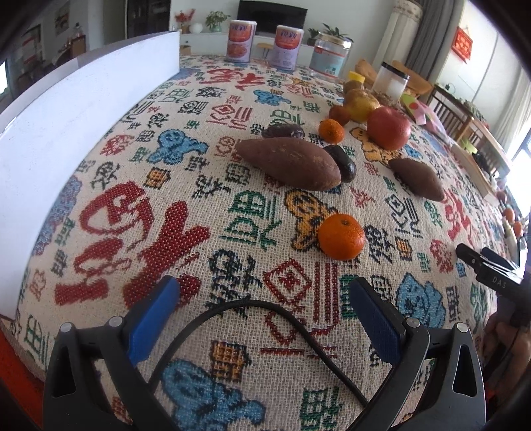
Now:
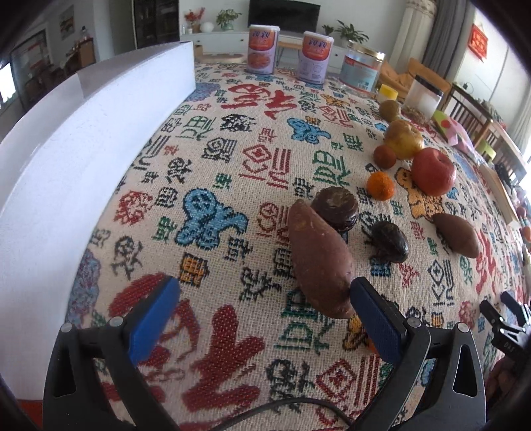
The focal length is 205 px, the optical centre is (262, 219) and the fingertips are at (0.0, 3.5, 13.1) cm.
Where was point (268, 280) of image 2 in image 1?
[219, 184]
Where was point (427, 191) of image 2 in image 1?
[384, 145]
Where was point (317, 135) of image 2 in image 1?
[278, 101]
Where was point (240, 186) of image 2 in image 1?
[206, 127]
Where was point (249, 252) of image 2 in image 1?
[206, 165]
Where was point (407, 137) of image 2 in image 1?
[361, 100]
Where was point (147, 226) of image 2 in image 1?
[126, 154]
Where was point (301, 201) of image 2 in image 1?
[255, 136]
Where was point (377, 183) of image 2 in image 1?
[326, 126]
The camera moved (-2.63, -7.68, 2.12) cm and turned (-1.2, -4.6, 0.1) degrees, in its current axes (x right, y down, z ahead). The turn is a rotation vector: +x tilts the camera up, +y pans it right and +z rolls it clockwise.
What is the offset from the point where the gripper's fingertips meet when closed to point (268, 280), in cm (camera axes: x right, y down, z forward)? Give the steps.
In image 1: (219, 184)
Lens distortion: small
Without the rotation = (219, 184) rotated by (1.2, 4.6, -0.1) degrees = (236, 180)
Parallax in y = 180 - 280 = -100 px
Pixels from centre = 180 - 219 = -39 px
Depth = (focal length × move down - pixels from centre × move ahead) / parallax = (205 × (-7.68) - (-39) × 2.12) / (-100) = (-1574.4 - (-82.68)) / (-100) = -1491.72 / (-100) = 14.9 cm
Right of the camera ≈ 0.4 cm
Down from the camera ≈ 4.6 cm
Offset = (right, down, depth) - fingertips = (0.4, 4.6, 14.9) - (0.0, 3.5, 13.1) = (0.4, 1.1, 1.8) cm
Between the fingers? maybe
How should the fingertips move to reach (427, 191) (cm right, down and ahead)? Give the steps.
In image 1: (384, 145)
Lens distortion: too large to triangulate
Depth by eye ≈ 20.5 cm
Right of the camera ≈ 21.9 cm
Down from the camera ≈ -3.8 cm
Offset = (right, down, depth) - fingertips = (21.9, -3.8, 20.5) - (0.0, 3.5, 13.1) = (21.9, -7.3, 7.4) cm
Between the fingers? no
